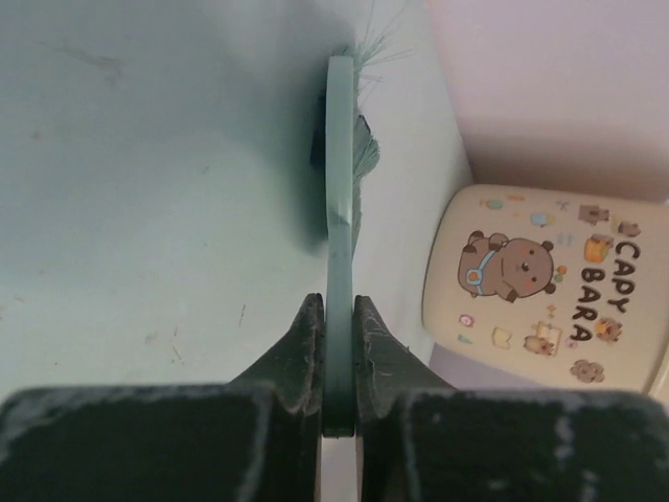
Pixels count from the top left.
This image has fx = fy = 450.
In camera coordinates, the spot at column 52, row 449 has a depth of 33 millimetres.
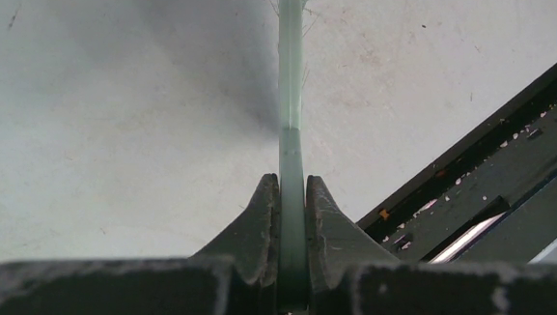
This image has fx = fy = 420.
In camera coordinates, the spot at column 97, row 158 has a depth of 289 millimetres.
